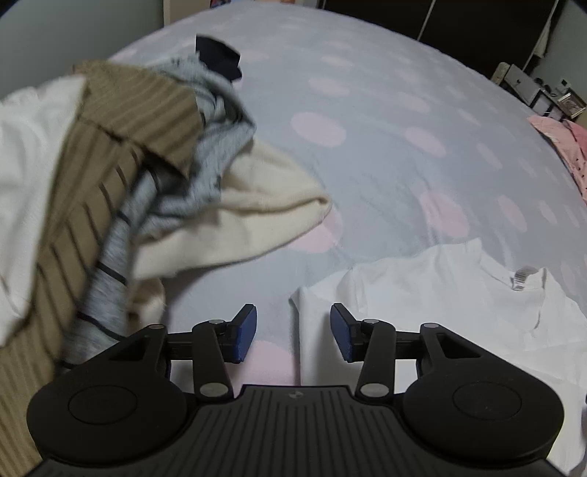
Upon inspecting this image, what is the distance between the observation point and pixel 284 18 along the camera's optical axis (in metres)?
0.647

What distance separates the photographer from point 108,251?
10.6cm

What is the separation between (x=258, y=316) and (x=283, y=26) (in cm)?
75.7

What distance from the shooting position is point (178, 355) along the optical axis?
3.50 inches

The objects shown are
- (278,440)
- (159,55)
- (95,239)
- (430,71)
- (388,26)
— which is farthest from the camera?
(388,26)

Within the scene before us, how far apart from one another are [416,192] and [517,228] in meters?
0.199

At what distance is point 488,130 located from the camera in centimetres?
46.6

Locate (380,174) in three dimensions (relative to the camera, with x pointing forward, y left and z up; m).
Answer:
(0.295, -0.099, 0.082)

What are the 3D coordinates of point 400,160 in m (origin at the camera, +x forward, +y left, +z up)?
(0.317, -0.135, 0.109)

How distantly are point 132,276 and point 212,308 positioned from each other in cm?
7.5

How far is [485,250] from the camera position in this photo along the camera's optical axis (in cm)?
26.8

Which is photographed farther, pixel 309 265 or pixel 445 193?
pixel 445 193

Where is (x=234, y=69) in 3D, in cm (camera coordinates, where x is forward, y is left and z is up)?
(27.4, 7.2, 21.3)

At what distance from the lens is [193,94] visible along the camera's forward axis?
137mm

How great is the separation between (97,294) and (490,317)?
0.321 metres

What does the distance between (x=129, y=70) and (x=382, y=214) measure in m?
0.258

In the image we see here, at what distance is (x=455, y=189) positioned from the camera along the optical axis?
0.313 metres

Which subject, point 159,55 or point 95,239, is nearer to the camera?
point 95,239

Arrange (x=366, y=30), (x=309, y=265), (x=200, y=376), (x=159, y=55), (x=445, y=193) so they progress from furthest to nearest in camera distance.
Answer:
(x=366, y=30)
(x=159, y=55)
(x=445, y=193)
(x=309, y=265)
(x=200, y=376)

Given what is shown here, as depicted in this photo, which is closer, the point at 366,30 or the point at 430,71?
the point at 430,71

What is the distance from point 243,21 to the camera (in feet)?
1.886

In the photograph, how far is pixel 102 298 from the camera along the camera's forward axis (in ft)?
0.337

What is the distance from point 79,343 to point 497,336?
33.5cm
